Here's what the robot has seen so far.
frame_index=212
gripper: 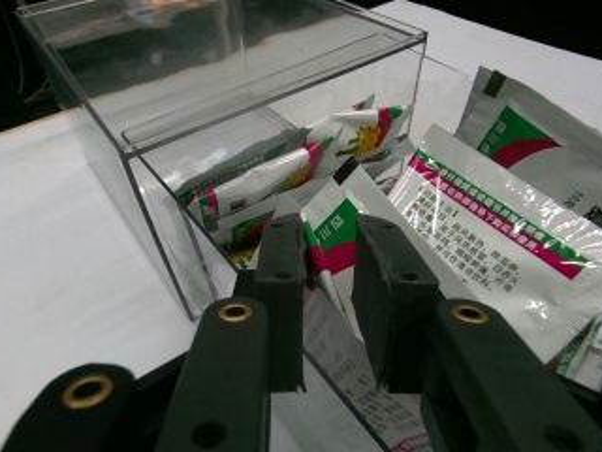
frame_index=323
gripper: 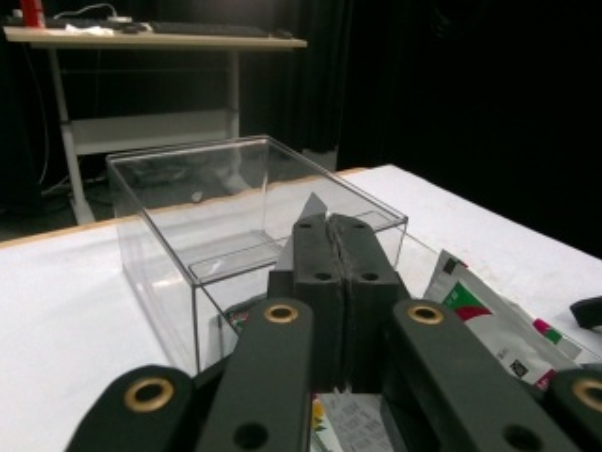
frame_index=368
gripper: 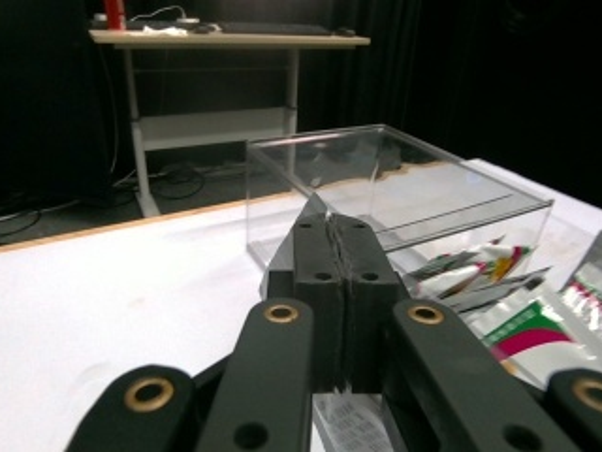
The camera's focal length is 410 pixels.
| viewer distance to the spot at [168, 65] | 173 centimetres |
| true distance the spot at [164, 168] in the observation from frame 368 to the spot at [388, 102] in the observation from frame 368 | 132 centimetres |
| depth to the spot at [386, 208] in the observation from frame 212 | 12 centimetres |
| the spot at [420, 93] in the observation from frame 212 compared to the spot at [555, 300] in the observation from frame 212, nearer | The spot at [555, 300] in the observation from frame 212 |
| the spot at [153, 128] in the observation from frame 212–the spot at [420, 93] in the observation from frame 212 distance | 14 centimetres |
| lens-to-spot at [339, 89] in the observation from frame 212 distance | 19 centimetres |
